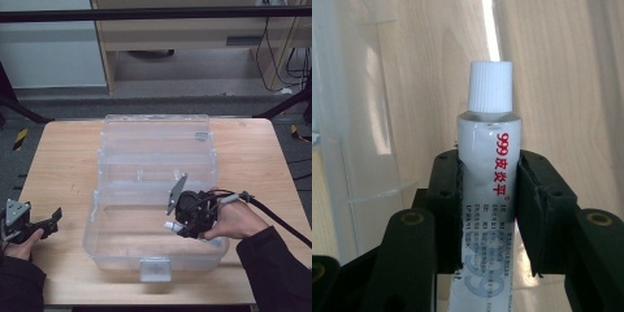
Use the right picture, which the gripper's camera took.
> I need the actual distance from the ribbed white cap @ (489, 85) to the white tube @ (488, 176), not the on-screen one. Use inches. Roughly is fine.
1 inch.
